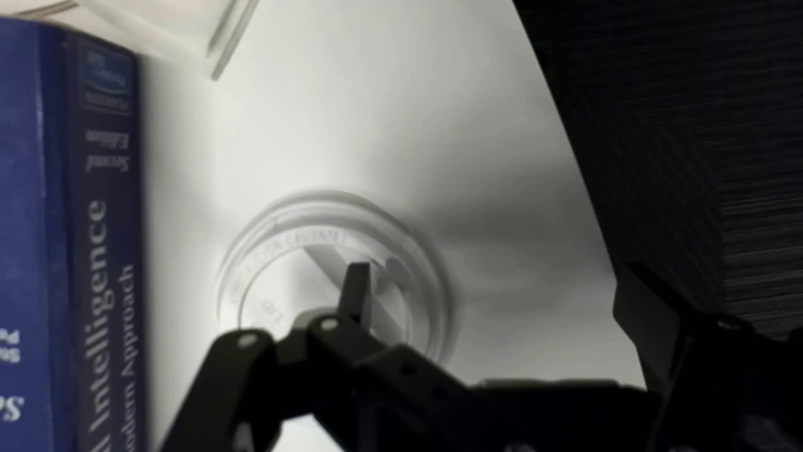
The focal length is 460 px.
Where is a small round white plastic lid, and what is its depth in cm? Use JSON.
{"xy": [322, 231], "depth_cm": 17.0}
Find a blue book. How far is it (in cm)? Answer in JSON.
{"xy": [71, 233], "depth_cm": 13.8}
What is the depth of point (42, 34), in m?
0.126
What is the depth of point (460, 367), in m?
0.187
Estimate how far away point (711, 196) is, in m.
0.924
